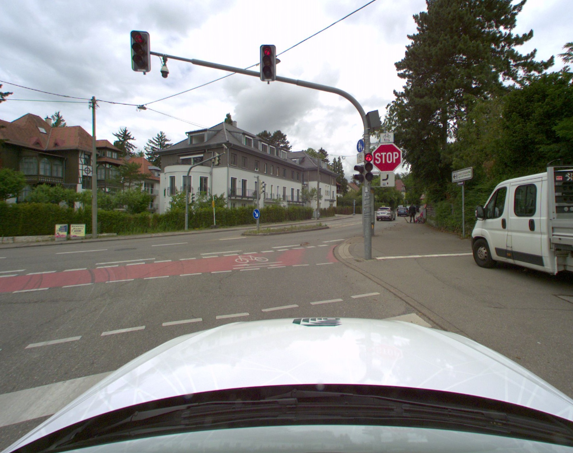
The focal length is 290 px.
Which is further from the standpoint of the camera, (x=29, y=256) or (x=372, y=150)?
(x=29, y=256)

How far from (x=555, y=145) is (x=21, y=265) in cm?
1592

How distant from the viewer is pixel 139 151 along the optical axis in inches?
3020

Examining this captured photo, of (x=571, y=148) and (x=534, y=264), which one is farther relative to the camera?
(x=571, y=148)

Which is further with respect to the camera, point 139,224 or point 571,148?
point 139,224

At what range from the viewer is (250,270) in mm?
7432

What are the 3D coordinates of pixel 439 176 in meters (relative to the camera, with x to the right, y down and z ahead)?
(10.16, -3.28, 18.26)

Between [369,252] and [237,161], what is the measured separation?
3181 cm

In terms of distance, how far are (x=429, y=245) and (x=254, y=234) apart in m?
9.60

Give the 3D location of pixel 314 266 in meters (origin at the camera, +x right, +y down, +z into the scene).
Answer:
(0.78, 1.06, 7.97)

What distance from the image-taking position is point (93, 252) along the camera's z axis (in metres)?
12.5

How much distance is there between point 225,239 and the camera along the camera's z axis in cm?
1557

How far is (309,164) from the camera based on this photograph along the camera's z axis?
6016 centimetres

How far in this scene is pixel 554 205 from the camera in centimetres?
473

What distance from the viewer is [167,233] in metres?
24.6

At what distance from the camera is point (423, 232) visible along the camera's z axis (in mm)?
15793

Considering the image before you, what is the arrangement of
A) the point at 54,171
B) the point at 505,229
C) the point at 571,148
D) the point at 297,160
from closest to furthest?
the point at 505,229 < the point at 571,148 < the point at 54,171 < the point at 297,160

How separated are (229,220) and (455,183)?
21.0 metres

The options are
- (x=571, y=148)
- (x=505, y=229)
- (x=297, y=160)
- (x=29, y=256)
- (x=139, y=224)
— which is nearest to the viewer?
(x=505, y=229)

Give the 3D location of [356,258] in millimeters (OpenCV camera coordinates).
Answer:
(2227, 981, 9114)

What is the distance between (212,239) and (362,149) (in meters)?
9.99

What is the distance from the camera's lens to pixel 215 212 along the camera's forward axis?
94.1 ft

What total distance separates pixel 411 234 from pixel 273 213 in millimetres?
20658
